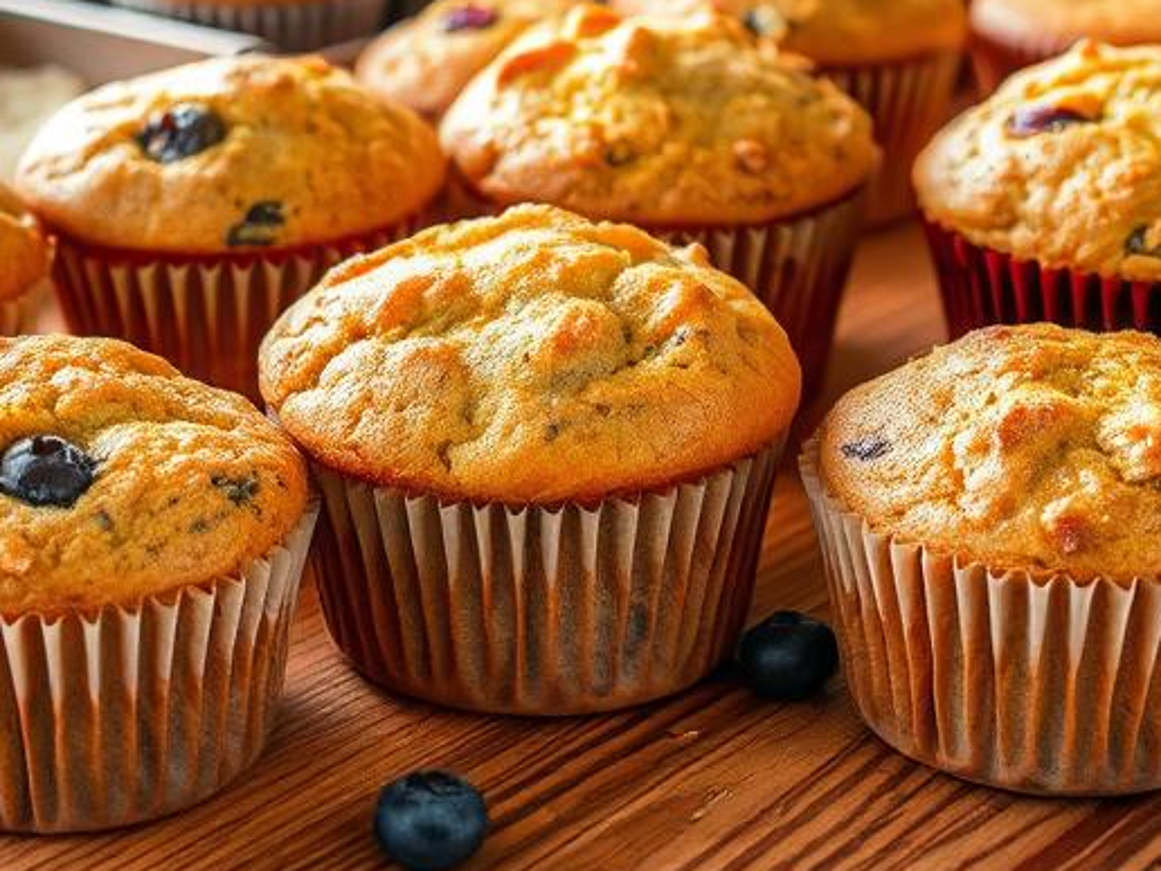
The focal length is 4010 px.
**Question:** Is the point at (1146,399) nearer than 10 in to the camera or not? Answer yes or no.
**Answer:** no

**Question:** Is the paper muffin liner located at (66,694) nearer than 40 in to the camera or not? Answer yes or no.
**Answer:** yes

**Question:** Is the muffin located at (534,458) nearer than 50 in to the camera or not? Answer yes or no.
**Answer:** yes

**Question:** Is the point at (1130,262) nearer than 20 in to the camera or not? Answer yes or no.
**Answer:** no

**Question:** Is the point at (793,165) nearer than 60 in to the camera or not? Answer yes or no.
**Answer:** yes

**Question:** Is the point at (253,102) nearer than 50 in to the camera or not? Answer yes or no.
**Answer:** yes

